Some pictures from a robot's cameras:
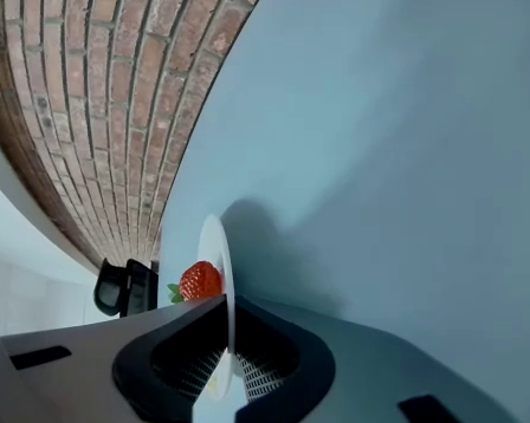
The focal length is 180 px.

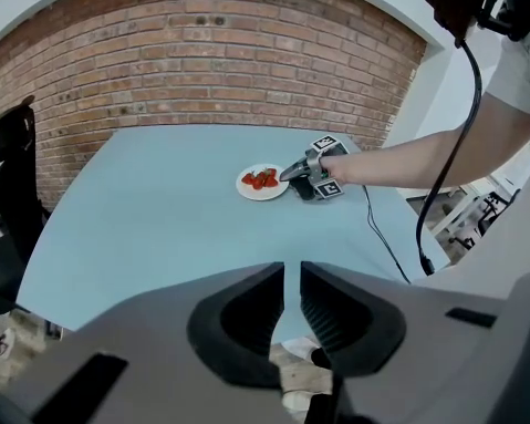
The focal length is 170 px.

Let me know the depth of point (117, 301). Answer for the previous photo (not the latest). 64.1 cm
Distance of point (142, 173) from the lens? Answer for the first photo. 51.4 cm
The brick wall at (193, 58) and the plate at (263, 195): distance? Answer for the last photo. 60.5 cm
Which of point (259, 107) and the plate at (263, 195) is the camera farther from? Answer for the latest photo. Point (259, 107)
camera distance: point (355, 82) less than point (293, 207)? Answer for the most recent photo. No
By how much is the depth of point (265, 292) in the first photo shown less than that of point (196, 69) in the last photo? 38.5 cm
